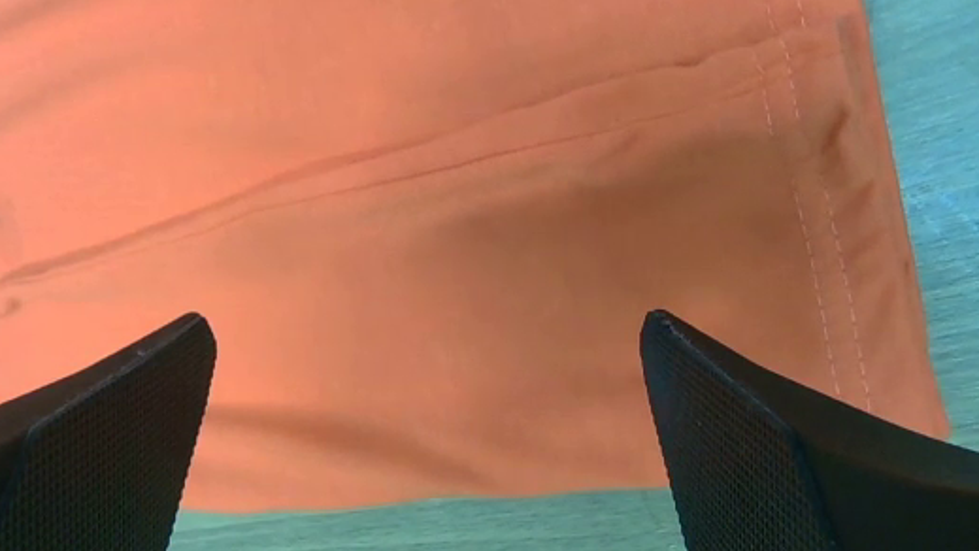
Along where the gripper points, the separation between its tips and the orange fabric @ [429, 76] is 3 inches.
